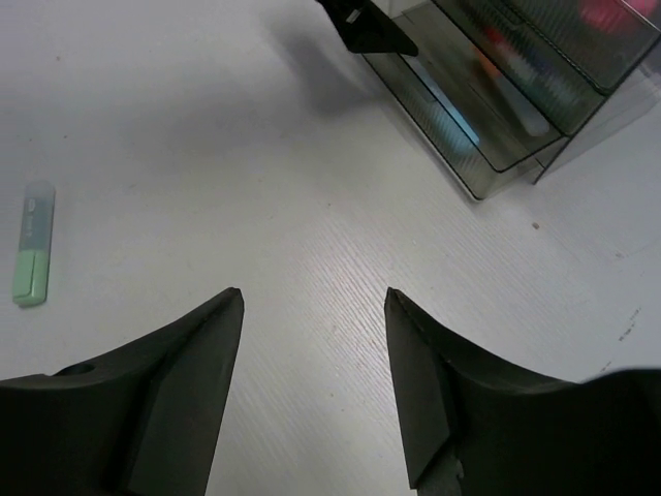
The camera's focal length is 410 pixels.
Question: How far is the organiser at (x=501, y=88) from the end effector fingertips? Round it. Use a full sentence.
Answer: Measured at the fingertips, my distance to the organiser at (x=501, y=88) is 0.36 metres.

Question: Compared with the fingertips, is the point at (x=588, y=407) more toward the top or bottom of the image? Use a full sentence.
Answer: The point at (x=588, y=407) is nearer the bottom of the image than the fingertips.

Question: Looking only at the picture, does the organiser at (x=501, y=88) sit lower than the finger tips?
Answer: No.

